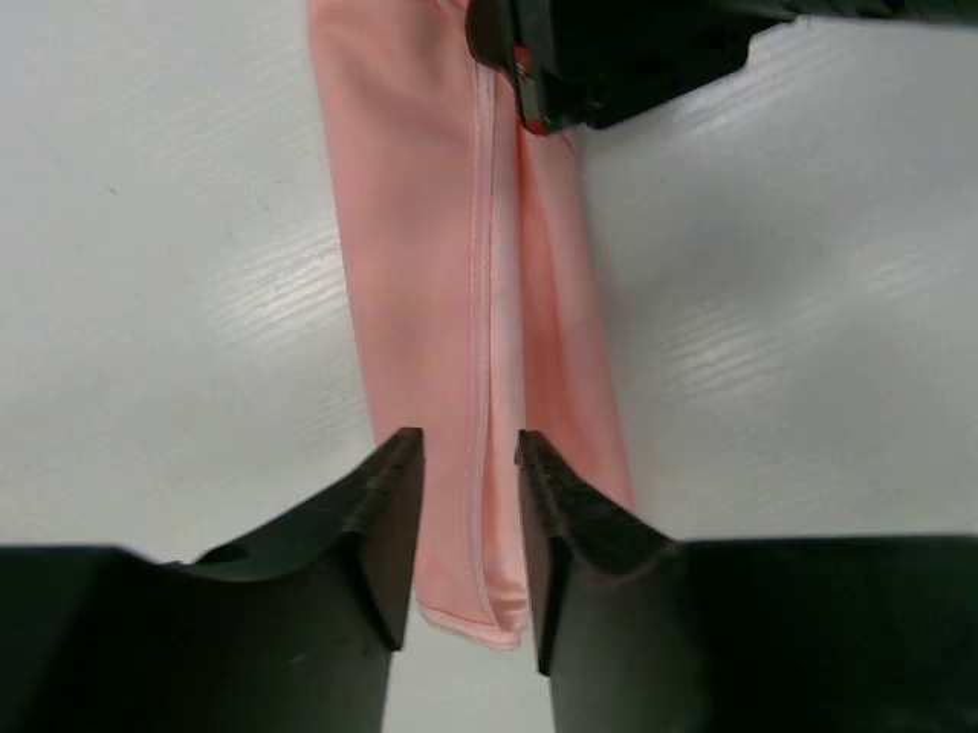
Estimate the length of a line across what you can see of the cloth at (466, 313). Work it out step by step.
Actual size ~ 9.7 cm
Edge pixels: (354, 333), (595, 292)
Size in pixels = sqrt((595 - 354)**2 + (333 - 292)**2) = 244 px
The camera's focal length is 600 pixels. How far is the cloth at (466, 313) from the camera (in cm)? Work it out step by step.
Distance = focal length * actual size / size in pixels = 600 * 9.7 / 244 = 23.9 cm
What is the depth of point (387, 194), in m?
0.223
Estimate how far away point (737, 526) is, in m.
0.256
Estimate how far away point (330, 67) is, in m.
0.217
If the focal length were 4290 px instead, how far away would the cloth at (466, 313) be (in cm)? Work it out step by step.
Distance = focal length * actual size / size in pixels = 4290 * 9.7 / 244 = 170.5 cm
